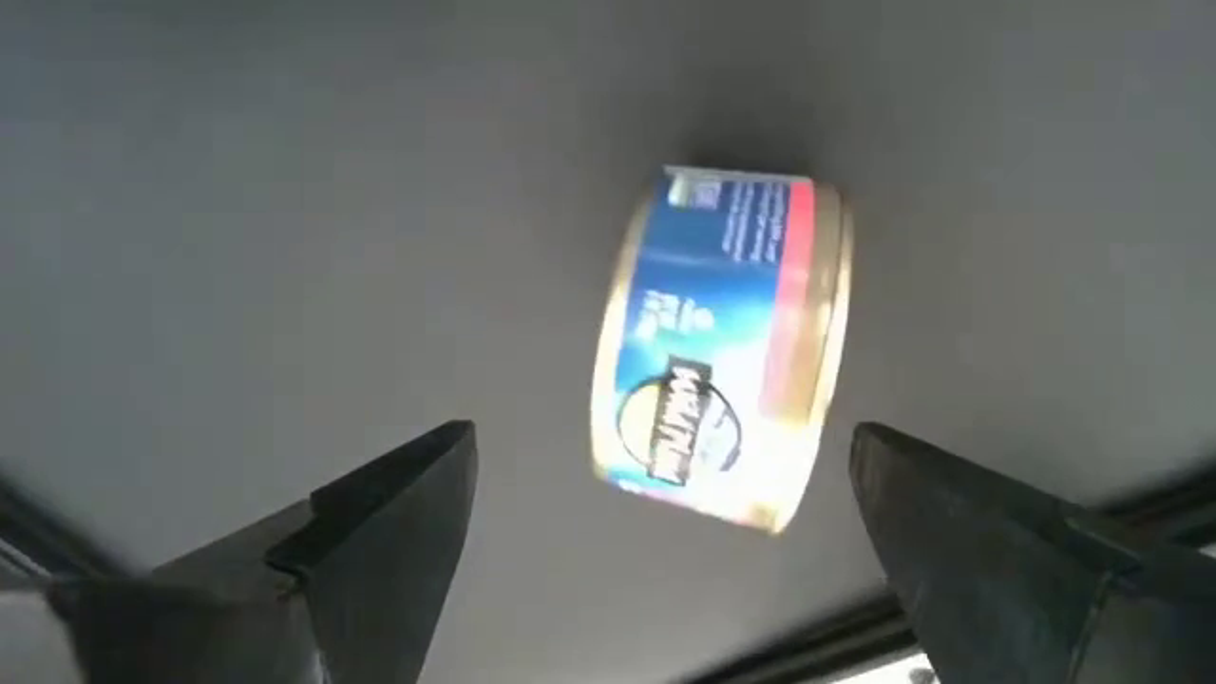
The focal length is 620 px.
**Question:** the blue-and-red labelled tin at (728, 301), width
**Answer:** 0.046 m.

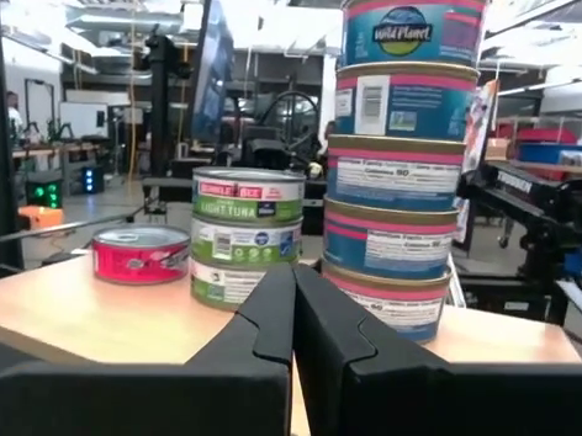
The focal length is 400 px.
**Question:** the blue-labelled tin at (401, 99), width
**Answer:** 0.040 m.

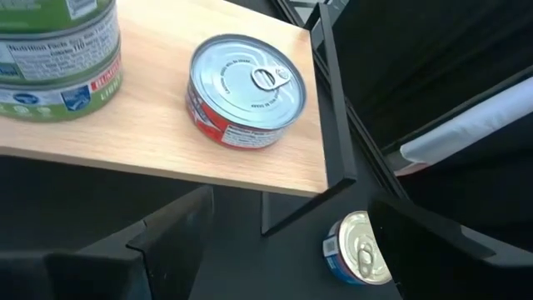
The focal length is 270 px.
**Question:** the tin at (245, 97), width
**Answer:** 0.084 m.

